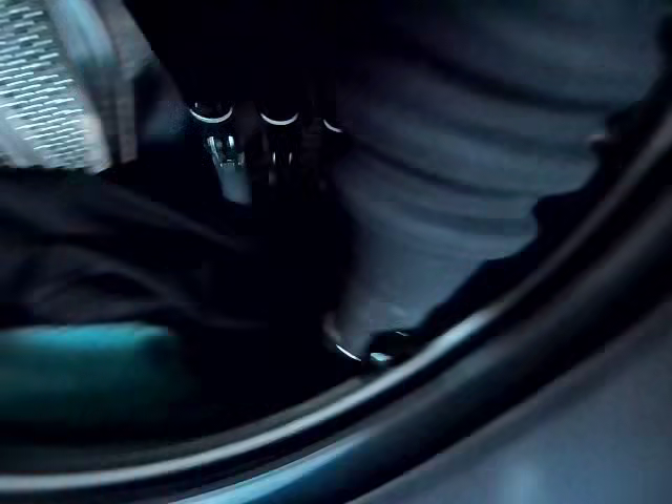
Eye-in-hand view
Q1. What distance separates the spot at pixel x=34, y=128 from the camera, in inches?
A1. That's 3.7 inches.

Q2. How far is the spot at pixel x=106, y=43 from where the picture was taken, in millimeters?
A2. It's about 82 millimeters away.

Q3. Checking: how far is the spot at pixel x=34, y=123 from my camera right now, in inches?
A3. The spot at pixel x=34, y=123 sits about 3.7 inches away.

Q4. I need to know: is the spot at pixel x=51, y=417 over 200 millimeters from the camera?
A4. no

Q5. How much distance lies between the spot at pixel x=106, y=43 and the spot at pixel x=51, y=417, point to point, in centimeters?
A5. About 9.8 centimeters.

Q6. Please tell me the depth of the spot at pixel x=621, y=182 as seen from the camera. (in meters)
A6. 0.056 meters, roughly.

